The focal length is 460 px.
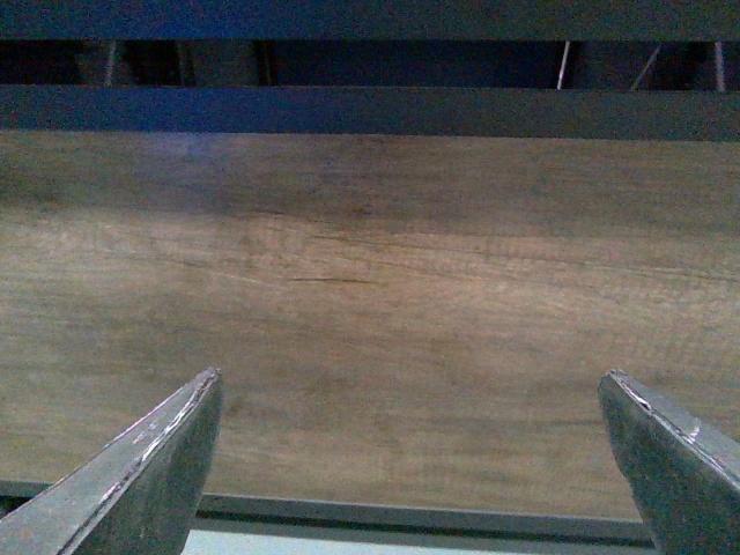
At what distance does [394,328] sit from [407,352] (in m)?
0.026

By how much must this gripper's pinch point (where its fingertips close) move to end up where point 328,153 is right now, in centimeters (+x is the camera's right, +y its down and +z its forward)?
(-3.5, -11.0, 21.0)

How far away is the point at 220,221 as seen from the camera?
34.1 centimetres

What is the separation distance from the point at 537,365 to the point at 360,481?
223mm

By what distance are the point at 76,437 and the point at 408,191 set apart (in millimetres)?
417

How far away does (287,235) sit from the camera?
342mm

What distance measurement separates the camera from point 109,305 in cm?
38.6

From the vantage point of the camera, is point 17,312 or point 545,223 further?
point 17,312

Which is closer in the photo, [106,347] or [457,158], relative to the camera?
[457,158]

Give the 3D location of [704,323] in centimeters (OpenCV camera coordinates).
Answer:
(25.8, 3.1, 35.0)

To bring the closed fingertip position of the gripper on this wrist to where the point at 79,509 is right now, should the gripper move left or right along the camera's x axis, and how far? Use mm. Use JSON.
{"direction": "left", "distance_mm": 47}

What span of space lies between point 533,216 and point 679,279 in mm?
122

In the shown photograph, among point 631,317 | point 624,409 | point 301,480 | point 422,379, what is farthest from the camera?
point 301,480

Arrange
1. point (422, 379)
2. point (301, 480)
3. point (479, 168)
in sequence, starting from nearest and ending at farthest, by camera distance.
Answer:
1. point (479, 168)
2. point (422, 379)
3. point (301, 480)

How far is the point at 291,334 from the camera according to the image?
15.20 inches

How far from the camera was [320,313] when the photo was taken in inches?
14.71

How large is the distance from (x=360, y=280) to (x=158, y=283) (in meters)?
0.164

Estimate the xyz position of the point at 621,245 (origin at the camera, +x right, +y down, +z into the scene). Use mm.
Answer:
(178, -27, 324)

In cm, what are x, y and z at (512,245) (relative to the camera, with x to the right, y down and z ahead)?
(10.3, -2.7, 33.0)

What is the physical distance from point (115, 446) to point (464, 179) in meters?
0.277

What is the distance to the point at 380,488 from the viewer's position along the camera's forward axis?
1.573 ft

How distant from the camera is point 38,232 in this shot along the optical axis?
356 millimetres

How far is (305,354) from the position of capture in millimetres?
396

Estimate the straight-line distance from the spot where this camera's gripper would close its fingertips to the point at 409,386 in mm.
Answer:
318

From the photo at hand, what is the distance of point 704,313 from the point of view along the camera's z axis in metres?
0.346

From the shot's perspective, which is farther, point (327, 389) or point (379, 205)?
point (327, 389)

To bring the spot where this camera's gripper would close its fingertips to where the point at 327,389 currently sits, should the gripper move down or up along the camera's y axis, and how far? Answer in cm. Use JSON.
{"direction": "down", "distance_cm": 7.3}
